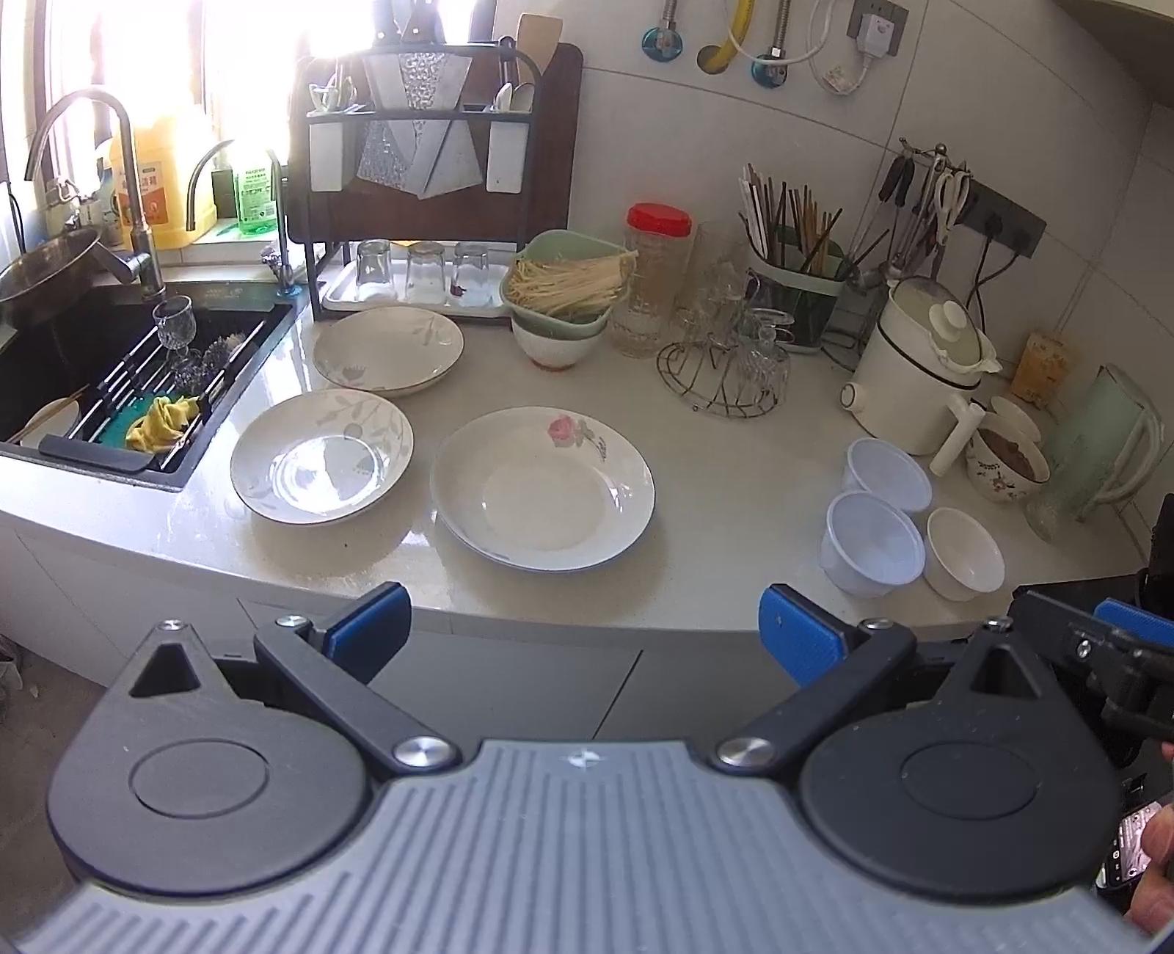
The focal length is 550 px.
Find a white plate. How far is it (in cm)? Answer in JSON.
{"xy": [540, 488], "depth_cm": 52.6}
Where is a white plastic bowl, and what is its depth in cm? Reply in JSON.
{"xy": [870, 551], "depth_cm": 52.4}
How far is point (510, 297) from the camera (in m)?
0.623
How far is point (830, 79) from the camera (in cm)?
59.9
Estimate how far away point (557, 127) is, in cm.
63.9
